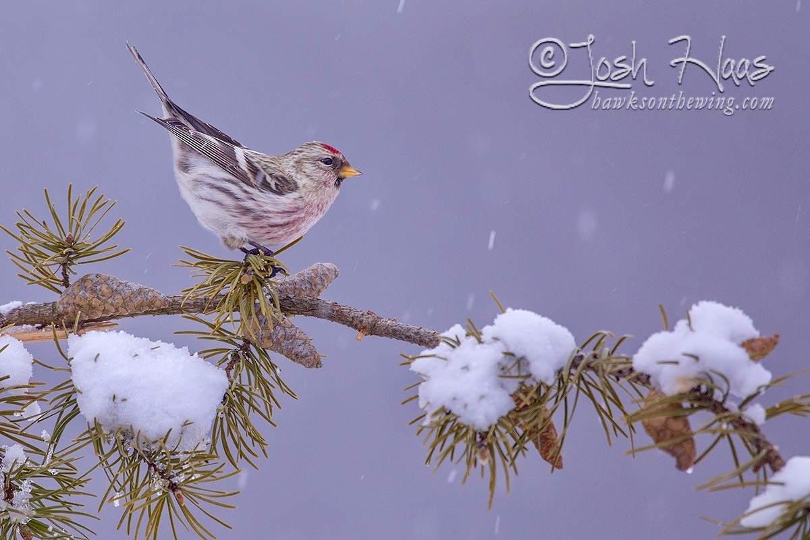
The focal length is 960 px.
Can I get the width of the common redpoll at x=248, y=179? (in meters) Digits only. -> 0.042
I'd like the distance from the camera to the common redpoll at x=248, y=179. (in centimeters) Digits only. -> 42.1
